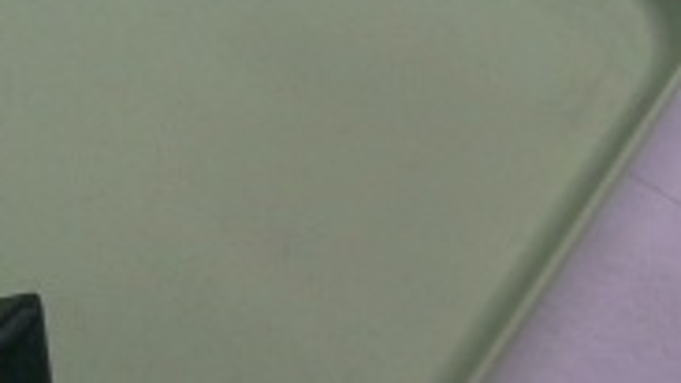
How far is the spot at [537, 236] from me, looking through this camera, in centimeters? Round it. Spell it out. Nineteen centimetres
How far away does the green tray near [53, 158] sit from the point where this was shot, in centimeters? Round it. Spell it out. Twenty centimetres
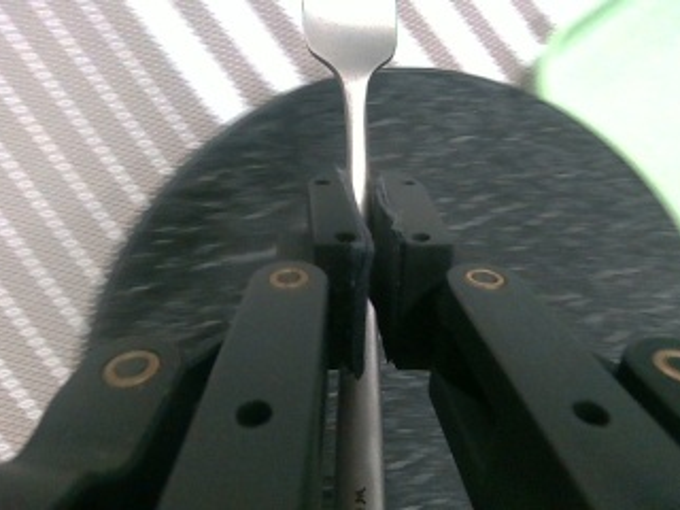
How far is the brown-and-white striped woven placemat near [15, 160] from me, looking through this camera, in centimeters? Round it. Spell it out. Fourteen centimetres
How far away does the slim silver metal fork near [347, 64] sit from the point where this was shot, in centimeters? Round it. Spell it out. Eleven centimetres
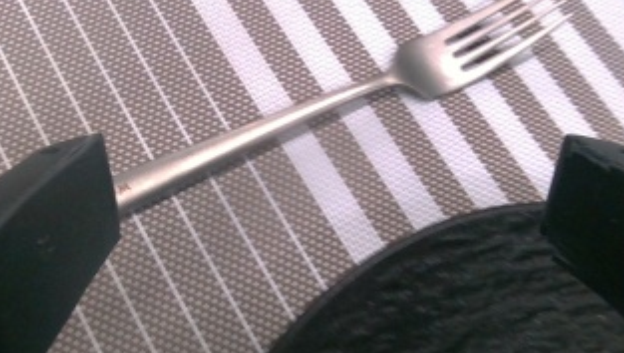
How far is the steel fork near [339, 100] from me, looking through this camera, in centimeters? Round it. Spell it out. Fifteen centimetres
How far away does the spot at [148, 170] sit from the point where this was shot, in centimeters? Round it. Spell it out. Thirteen centimetres
